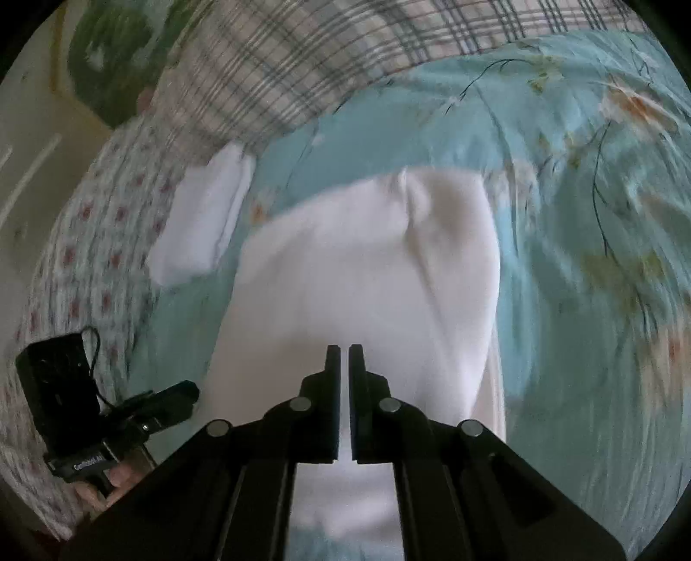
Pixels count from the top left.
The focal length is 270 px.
camera range to pixel (264, 236) = 246 millimeters
more remote of pixel (471, 147) and pixel (119, 287) = pixel (119, 287)
viewer distance to pixel (207, 407) = 198 millimeters
pixel (249, 209) depth (from camera) = 499 millimeters
pixel (395, 241) depth estimate = 179 millimeters
